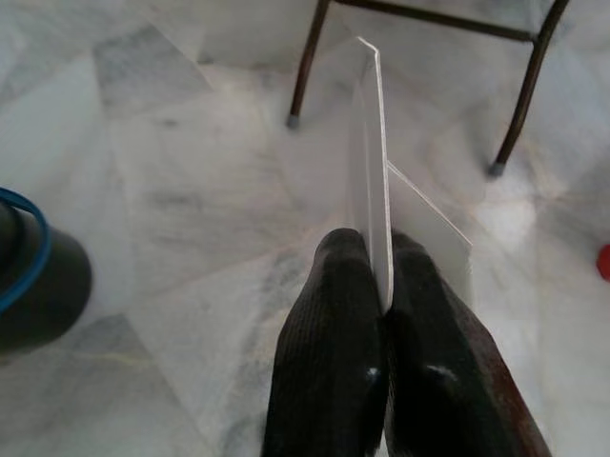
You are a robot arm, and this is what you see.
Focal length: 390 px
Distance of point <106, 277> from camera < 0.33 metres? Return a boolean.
False

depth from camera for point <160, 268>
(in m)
Roughly 0.734 metres

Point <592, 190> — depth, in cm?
Roughly 81.9 centimetres

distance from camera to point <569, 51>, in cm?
Roughly 88.7 centimetres

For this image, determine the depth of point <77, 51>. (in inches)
Roughly 34.2 inches

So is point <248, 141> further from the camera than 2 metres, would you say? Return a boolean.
False

